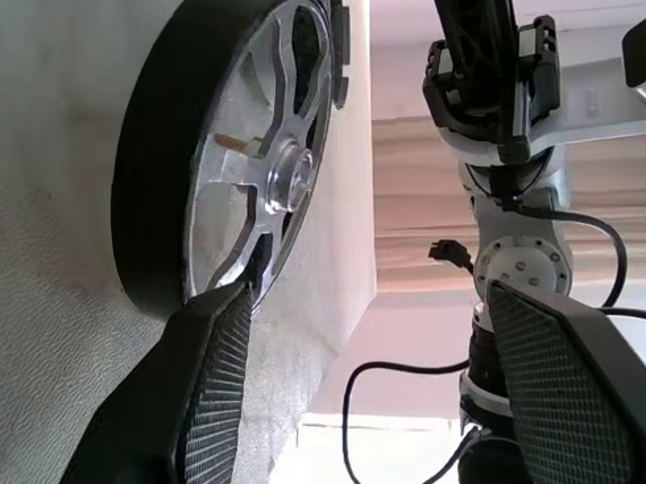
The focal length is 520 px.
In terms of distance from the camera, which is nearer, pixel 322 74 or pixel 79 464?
pixel 79 464

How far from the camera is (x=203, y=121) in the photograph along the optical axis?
93 millimetres

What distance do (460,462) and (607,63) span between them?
0.260 meters

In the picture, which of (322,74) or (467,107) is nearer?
(322,74)

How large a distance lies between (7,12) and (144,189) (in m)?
0.037

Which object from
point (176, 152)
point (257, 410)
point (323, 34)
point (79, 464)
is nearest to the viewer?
point (79, 464)

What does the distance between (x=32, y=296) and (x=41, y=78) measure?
4.1cm

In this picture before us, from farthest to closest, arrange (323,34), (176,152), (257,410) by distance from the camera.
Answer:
(257,410) > (323,34) > (176,152)

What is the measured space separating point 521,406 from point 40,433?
9.0 centimetres

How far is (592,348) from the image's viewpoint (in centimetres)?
7.1

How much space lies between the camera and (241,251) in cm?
14.1

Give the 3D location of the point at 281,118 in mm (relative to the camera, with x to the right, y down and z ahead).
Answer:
(-11, -34, 143)

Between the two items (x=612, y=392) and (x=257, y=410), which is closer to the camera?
(x=612, y=392)

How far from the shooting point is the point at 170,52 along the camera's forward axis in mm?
99

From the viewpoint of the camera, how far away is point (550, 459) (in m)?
0.080

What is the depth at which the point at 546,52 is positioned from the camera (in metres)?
0.232

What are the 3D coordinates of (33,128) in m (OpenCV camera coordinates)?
(-0.053, -0.021, 0.093)

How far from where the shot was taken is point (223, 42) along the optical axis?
9.7 centimetres

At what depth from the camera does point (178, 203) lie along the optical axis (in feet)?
0.314

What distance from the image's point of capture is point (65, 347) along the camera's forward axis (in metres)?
0.103

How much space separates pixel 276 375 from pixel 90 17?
18.9 centimetres

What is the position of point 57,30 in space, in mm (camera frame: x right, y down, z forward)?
(-51, -41, 99)
